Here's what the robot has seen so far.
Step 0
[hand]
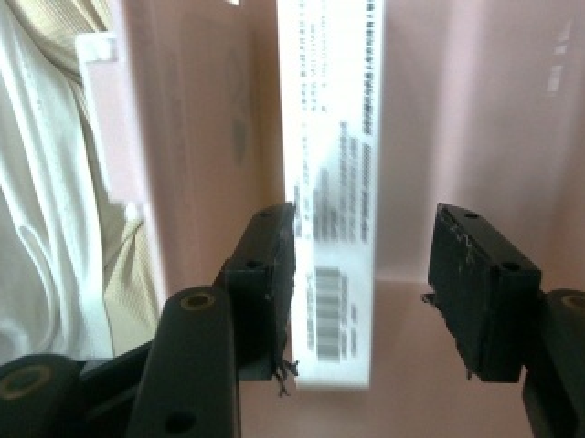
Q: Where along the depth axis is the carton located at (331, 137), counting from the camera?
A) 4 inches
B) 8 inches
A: A
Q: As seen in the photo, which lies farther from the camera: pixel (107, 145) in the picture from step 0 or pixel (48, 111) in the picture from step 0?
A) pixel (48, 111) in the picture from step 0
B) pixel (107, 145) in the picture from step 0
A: A
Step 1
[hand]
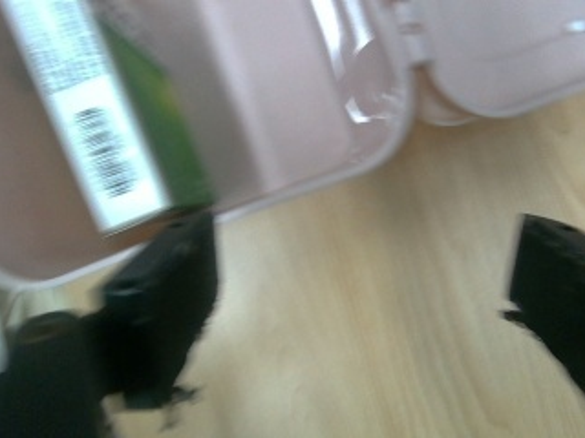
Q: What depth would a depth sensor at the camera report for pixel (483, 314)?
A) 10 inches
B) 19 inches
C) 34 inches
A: A
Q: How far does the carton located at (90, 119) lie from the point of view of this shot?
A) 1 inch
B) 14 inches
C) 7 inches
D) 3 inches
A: C
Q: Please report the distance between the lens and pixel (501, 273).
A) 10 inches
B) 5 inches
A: A
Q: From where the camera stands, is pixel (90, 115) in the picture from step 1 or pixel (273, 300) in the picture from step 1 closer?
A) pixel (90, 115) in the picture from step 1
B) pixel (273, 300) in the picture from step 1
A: A
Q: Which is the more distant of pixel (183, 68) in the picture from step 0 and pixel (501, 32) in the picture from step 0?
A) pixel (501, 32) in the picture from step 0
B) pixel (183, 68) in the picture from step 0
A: A
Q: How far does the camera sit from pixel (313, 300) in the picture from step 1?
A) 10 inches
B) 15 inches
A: A
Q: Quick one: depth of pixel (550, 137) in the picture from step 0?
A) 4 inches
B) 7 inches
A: B
